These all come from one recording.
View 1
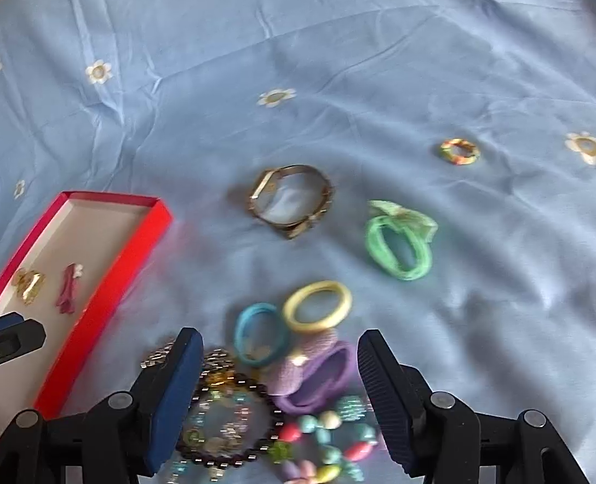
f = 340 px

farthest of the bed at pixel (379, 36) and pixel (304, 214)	The bed at pixel (379, 36)
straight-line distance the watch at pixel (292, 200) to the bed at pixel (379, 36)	0.259 metres
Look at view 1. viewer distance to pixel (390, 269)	0.191 metres
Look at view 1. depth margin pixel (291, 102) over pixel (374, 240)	0.148 metres
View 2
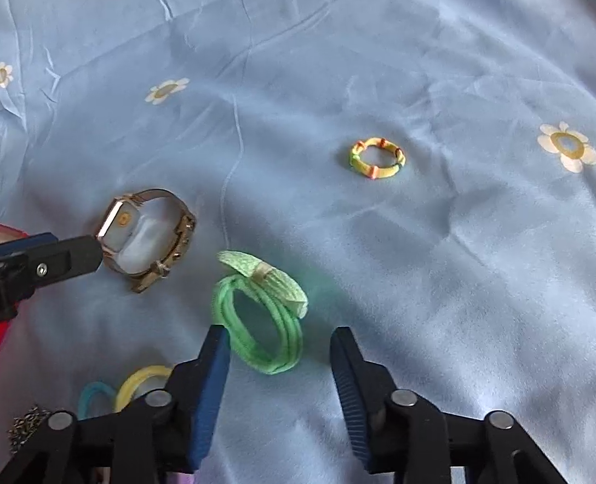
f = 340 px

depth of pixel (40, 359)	0.158 metres
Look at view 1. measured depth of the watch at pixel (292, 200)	0.259 metres
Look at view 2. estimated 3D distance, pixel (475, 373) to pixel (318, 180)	0.117 metres
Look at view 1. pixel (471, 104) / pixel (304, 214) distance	0.198 metres
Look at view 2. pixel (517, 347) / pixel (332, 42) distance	0.267 metres
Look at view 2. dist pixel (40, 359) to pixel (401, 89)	0.303 metres
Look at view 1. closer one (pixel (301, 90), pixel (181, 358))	Pixel (181, 358)
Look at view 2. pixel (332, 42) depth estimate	0.256 metres
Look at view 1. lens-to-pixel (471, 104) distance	0.273 metres
